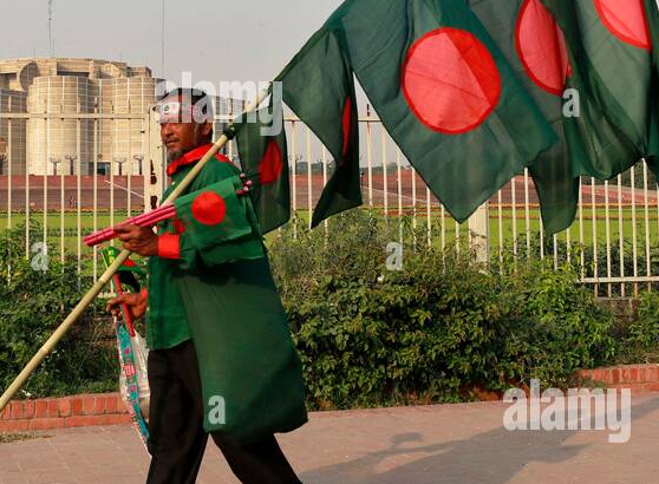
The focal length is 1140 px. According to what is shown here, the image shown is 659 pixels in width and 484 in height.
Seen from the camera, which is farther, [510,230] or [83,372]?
[510,230]

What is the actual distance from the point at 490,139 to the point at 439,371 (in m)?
3.79

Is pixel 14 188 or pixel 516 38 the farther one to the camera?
pixel 14 188

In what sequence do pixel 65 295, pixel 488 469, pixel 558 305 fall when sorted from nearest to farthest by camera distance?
1. pixel 488 469
2. pixel 65 295
3. pixel 558 305

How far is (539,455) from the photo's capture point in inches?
289

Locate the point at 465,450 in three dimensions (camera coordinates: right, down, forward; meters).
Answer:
(0.85, 1.31, 7.44)

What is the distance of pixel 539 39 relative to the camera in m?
5.82

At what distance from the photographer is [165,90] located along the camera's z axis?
4.92m

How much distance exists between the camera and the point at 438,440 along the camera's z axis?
7.72 m

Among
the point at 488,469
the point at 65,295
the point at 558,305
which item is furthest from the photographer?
the point at 558,305

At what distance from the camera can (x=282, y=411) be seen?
4.70 m

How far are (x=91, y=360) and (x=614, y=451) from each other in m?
3.72

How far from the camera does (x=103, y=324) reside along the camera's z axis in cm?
857

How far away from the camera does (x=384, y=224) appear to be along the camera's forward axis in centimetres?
930

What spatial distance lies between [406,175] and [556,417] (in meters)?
2.40

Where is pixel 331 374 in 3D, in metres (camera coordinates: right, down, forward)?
(0.00, 0.99, 8.67)

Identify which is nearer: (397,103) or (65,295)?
(397,103)

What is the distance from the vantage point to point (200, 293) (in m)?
4.69

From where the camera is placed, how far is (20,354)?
7975mm

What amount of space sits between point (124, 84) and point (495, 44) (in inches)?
186

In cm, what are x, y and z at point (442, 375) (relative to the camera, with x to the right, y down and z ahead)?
(85, 102, 900)

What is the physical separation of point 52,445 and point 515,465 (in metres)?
2.90

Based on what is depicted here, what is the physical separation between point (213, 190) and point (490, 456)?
3.45 metres
